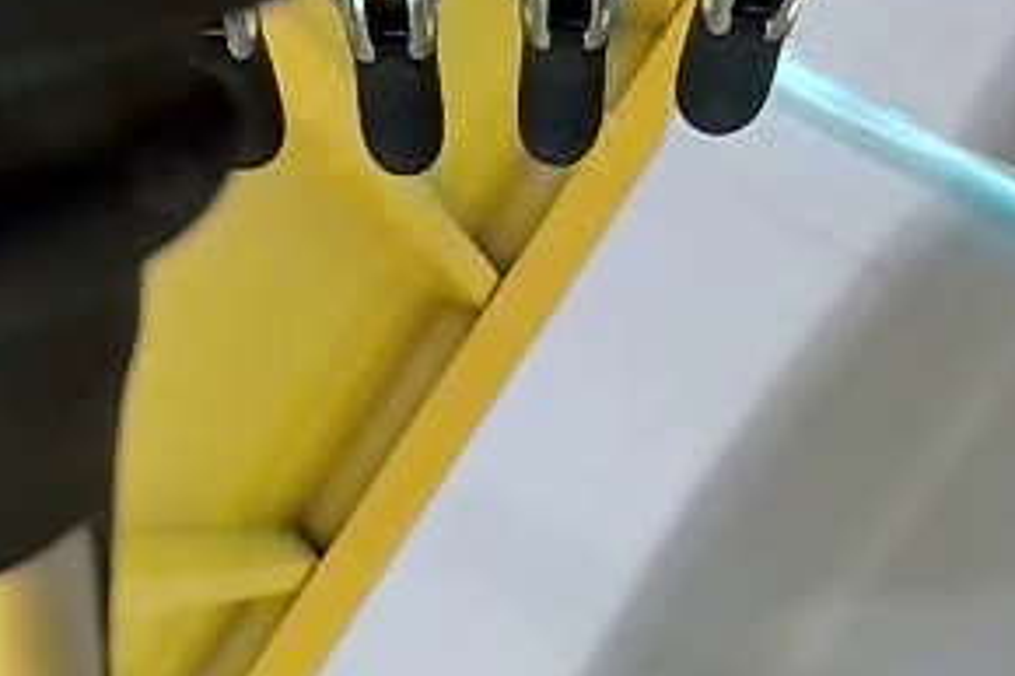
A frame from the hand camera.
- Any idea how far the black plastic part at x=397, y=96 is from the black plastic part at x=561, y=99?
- 2.9cm
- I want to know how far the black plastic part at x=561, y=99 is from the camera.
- 18.4cm
